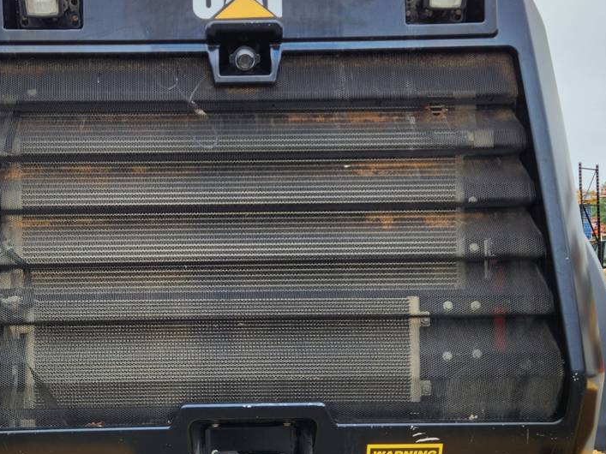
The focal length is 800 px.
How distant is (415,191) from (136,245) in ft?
2.74

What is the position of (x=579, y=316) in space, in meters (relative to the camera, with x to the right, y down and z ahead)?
(0.78, 0.26, 2.37)

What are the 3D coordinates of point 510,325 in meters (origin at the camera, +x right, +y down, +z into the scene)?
(0.60, 0.29, 2.43)

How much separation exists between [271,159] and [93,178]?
527 millimetres

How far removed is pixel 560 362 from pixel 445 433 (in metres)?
0.39

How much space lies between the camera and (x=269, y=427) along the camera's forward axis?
2375mm

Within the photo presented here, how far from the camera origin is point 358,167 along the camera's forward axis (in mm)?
2407

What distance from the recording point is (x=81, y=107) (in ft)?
7.52

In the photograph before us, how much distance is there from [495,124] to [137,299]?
117 centimetres

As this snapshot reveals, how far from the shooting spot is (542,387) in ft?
7.85

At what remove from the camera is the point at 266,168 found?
2359 mm

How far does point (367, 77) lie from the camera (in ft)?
7.97

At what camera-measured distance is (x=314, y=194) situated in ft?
7.76

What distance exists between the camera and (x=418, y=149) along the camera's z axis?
95.0 inches

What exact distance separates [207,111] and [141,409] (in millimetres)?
895

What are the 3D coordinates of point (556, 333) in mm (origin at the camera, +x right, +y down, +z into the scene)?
(727, 312, 2407)

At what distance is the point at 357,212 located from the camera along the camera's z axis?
239 centimetres

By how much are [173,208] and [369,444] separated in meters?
0.89
